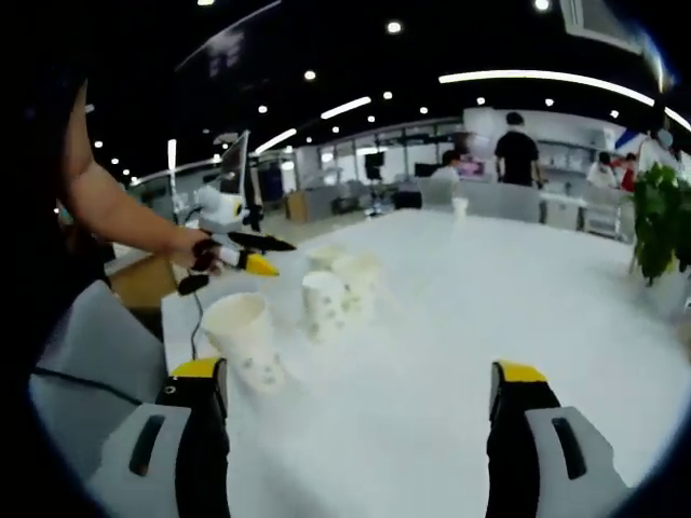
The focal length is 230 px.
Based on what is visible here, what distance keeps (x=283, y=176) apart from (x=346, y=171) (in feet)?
5.192

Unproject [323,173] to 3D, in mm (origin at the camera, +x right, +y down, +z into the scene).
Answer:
(-812, -2198, 5294)

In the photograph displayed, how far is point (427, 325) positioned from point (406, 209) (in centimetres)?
99.8

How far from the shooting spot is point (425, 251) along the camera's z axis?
1.906ft

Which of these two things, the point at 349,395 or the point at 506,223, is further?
the point at 506,223

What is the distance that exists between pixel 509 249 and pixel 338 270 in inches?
19.56

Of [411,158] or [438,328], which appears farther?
[411,158]

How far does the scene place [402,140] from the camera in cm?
493.3

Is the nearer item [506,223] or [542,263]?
[542,263]

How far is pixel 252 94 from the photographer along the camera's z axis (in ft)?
9.139

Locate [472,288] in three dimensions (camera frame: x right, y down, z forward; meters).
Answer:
(0.211, 0.047, 0.378)

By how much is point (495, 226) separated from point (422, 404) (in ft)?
2.675

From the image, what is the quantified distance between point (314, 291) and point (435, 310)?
188 millimetres

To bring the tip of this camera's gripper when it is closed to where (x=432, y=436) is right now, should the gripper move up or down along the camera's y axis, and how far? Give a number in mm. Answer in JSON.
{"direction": "down", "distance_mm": 96}

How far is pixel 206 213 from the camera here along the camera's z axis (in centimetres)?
31.2

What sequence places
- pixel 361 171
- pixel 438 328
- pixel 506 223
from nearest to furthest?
1. pixel 438 328
2. pixel 506 223
3. pixel 361 171

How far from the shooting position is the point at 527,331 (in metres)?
0.244

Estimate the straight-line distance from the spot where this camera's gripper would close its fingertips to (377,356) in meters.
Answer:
0.145

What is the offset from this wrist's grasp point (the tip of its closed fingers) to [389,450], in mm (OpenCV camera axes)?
(16, 103, 16)

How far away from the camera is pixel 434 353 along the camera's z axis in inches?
9.88

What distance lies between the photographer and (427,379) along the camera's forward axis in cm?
21.6

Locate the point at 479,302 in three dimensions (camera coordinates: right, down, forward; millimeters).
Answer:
(202, 66, 333)

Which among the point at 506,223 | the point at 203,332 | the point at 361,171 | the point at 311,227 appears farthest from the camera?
the point at 361,171

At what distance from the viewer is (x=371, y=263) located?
32.8 centimetres

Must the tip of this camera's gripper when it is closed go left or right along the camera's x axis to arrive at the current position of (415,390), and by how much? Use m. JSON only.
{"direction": "right", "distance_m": 0.049}

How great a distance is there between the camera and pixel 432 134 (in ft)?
15.088

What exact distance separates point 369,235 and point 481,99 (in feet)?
15.052
